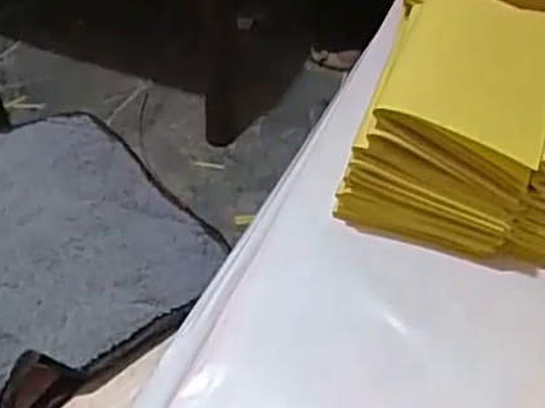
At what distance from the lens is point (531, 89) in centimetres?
62.7

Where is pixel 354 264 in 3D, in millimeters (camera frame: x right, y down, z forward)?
(59, 44, 541)

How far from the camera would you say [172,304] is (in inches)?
28.76

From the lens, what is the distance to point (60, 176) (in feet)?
2.760

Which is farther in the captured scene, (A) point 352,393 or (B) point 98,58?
(B) point 98,58

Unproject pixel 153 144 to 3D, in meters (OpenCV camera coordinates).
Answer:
(-0.306, -0.153, 1.908)

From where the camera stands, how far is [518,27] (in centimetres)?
59.0

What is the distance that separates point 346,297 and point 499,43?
25.0cm

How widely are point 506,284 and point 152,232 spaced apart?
400 millimetres

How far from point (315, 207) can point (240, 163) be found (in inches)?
51.31

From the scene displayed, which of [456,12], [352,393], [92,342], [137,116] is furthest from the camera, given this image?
[137,116]

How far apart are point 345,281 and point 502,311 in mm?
107

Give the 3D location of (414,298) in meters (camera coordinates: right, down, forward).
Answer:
(0.097, 0.065, 0.518)

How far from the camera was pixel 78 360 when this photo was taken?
683 millimetres

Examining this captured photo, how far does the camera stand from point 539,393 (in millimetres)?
482

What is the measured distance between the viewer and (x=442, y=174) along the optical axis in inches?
19.96

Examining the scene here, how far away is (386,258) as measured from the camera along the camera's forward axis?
1.781ft

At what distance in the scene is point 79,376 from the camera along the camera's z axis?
67.9 cm

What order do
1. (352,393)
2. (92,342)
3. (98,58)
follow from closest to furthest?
(352,393), (92,342), (98,58)

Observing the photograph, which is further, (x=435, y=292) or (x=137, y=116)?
(x=137, y=116)

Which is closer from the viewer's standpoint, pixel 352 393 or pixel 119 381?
pixel 352 393

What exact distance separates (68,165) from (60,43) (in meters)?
1.665

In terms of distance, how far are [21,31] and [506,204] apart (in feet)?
7.048
